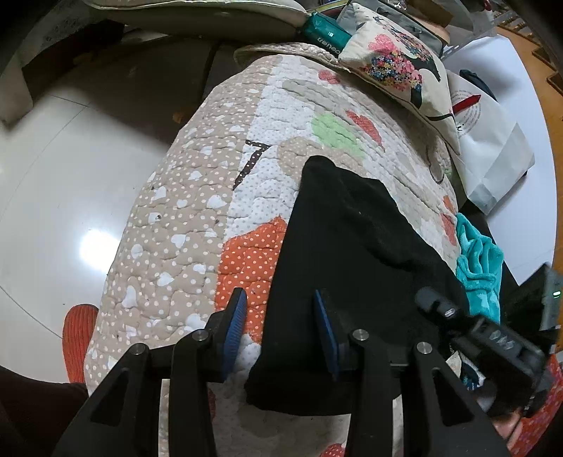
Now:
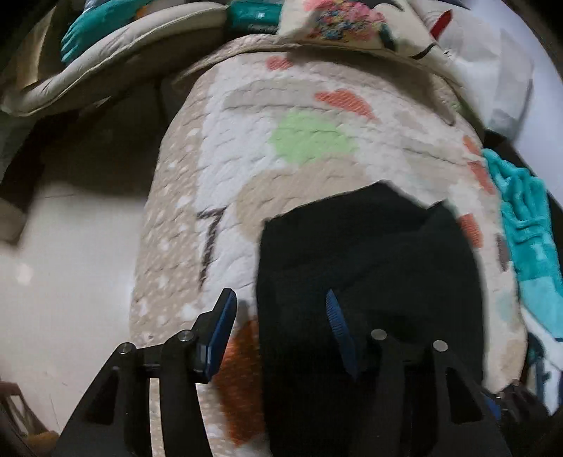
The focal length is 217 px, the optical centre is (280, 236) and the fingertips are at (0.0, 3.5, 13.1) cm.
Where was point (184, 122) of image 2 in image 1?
[245, 82]
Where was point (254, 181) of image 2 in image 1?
[294, 140]
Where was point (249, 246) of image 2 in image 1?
[281, 175]
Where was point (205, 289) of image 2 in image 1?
[238, 189]
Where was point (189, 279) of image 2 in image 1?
[225, 179]
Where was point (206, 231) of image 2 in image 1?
[250, 153]
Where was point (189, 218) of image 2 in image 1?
[238, 140]
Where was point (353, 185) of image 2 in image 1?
[359, 174]
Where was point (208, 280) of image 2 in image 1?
[243, 184]
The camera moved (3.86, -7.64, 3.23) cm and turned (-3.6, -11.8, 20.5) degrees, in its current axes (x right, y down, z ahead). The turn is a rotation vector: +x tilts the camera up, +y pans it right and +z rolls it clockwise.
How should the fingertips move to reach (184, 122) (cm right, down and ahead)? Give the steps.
Same point in image 1: (245, 82)
Lens distortion: too large to triangulate
Depth by eye ≈ 21.8 cm
Right of the camera ≈ -11.6 cm
Down from the camera ≈ -13.8 cm
From the fingertips = (right, down, depth) − fingertips = (-11.6, -13.8, 21.8) − (0.0, 3.5, 13.1) = (-11.6, -17.3, 8.7) cm
Between the fingers? no
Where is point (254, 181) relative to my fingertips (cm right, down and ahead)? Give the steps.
Same point in image 1: (294, 140)
Lens distortion: too large to triangulate
Depth by eye ≈ 17.1 cm
Right of the camera = (x − centre x) × depth ÷ focal length = (254 − 280) × 17.1 ÷ 217 = -2.0 cm
Down from the camera = (y − centre y) × depth ÷ focal length = (181 − 236) × 17.1 ÷ 217 = -4.3 cm
From the fingertips = (right, down, depth) − fingertips = (-2.0, -4.3, 17.1) − (0.0, 3.5, 13.1) = (-2.0, -7.8, 4.0) cm
Between the fingers? no
